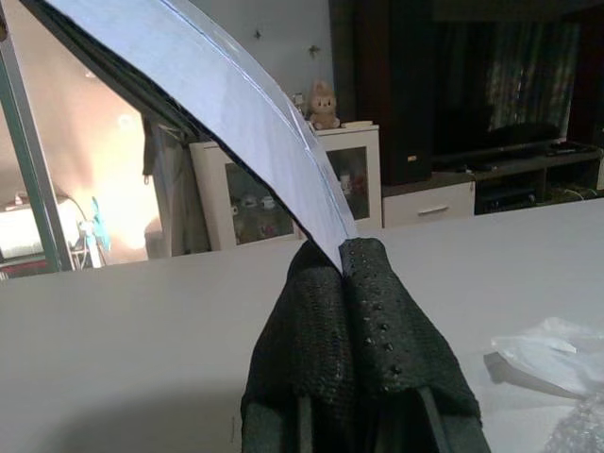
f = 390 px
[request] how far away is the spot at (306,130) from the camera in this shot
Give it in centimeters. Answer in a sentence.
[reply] It's roughly 11.6 cm from the lens.
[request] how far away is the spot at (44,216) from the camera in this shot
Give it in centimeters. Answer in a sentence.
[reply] It's roughly 132.9 cm from the lens.
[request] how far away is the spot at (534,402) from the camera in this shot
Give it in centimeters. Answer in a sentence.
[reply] It's roughly 26.8 cm from the lens.
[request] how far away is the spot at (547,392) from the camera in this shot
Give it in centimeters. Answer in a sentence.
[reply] It's roughly 27.4 cm from the lens.
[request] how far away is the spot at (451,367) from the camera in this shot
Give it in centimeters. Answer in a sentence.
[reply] It's roughly 6.2 cm from the lens.
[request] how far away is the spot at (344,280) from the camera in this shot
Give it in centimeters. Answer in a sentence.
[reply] It's roughly 7.4 cm from the lens.
